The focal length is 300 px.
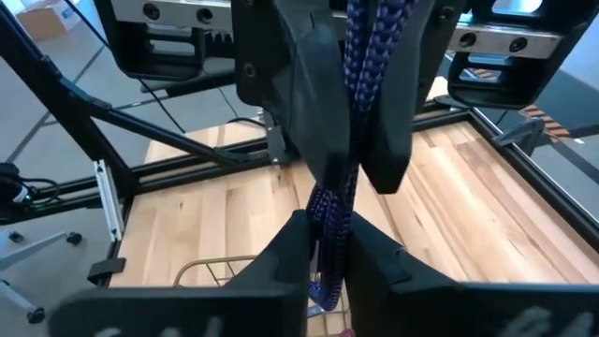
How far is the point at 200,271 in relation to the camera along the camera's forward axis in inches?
19.35

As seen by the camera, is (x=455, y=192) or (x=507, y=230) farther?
(x=455, y=192)

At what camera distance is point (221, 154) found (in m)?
0.62

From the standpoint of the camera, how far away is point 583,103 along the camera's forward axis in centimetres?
186.5

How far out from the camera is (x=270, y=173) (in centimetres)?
62.4

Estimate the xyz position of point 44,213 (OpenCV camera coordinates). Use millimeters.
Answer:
(-532, 90, 642)

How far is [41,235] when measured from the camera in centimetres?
175.1

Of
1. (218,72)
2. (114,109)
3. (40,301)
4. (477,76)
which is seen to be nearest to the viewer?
(477,76)

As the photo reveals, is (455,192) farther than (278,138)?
No

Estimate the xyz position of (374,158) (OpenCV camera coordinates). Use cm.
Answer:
(1.8, -0.3, 7.0)

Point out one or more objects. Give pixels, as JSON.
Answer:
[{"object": "doubled purple strands", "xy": [357, 103]}]

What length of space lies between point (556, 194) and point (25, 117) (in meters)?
3.81

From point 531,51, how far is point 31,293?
2049 millimetres

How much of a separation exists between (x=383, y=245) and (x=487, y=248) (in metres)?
0.46

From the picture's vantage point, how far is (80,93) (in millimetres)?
484

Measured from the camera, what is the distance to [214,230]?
0.54 meters

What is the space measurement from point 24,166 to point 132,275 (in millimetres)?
2512

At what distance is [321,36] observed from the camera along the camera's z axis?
79 millimetres
